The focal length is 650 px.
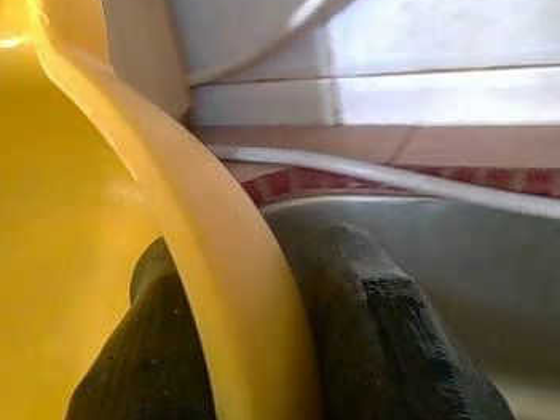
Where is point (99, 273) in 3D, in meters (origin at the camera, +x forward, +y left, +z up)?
(0.125, 0.036, -0.013)

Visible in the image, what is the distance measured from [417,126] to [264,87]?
0.12m

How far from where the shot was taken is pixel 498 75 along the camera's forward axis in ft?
1.38

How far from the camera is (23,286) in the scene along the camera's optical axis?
0.13m

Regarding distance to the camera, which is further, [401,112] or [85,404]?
[401,112]

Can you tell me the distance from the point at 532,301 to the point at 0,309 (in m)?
0.32

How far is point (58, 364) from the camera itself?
0.13 meters

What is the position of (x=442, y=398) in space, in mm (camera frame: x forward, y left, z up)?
(60, -15, -17)

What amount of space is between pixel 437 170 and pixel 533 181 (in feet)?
0.17

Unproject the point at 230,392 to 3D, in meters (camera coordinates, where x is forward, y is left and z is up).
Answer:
(0.058, 0.005, -0.017)

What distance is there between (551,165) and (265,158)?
6.68 inches

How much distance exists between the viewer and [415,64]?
1.441 ft

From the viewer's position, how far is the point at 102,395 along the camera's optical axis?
0.06 metres

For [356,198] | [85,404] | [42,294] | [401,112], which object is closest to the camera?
[85,404]

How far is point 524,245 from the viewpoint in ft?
1.19

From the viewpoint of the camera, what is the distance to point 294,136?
0.47m

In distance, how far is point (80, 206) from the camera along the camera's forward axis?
0.410 feet

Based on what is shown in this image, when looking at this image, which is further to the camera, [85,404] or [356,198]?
[356,198]

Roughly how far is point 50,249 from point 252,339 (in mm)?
83

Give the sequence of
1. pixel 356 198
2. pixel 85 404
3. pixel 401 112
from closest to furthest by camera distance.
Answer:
1. pixel 85 404
2. pixel 356 198
3. pixel 401 112

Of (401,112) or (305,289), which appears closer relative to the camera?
(305,289)

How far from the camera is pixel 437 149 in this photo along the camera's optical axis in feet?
1.37

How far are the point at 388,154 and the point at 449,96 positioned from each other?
59mm
